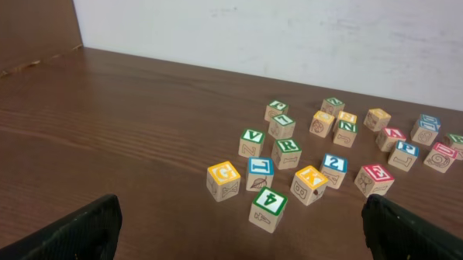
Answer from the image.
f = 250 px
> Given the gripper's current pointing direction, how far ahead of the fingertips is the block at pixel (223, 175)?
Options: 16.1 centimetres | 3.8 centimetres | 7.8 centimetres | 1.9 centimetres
16.1 centimetres
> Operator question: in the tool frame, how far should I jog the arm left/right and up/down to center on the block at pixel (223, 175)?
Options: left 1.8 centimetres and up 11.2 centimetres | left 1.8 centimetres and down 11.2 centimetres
left 1.8 centimetres and down 11.2 centimetres
